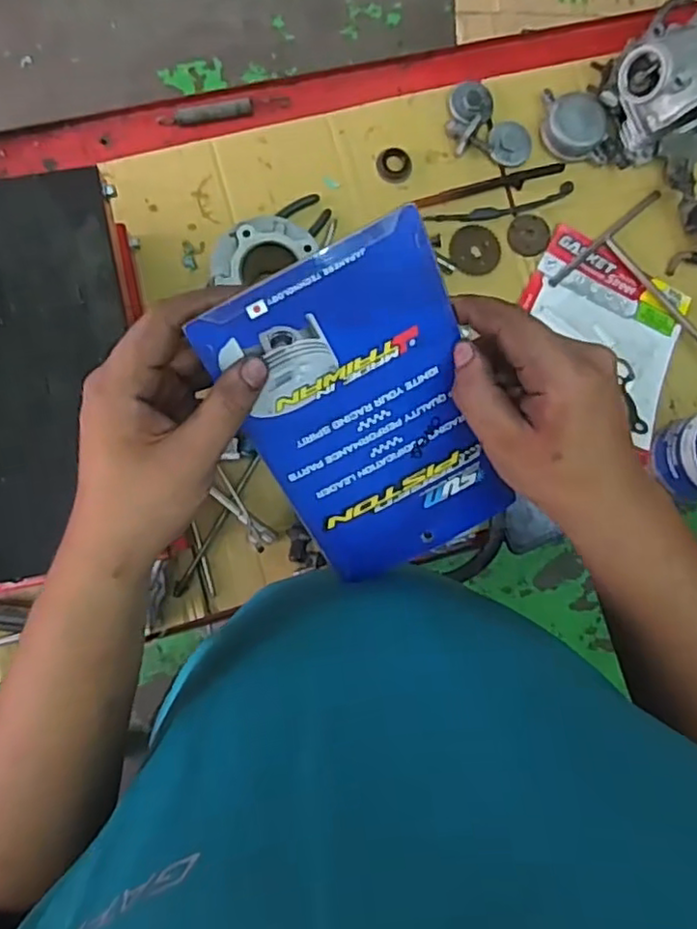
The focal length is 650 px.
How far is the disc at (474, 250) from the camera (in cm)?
77.9
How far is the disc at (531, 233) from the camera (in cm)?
78.7
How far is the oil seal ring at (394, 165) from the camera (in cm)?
77.2
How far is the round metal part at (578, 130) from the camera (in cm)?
78.2
